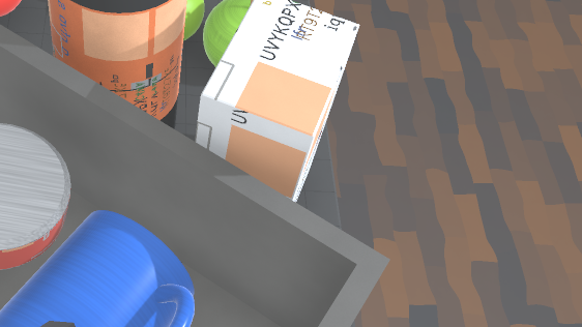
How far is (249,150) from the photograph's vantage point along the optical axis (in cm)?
43.8

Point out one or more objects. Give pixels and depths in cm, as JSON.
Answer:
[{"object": "box", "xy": [274, 90], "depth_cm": 42.4}, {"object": "mug", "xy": [103, 302], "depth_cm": 41.3}]

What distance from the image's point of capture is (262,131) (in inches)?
16.59

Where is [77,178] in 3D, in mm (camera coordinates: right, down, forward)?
(-147, 10, 522)

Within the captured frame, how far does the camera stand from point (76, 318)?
1.323ft

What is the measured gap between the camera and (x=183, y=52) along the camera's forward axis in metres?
0.638

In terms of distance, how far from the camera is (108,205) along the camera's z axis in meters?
0.525

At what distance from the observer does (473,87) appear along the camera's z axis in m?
1.826

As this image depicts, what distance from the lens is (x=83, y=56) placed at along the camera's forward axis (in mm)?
471

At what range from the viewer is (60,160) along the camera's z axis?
45.3cm
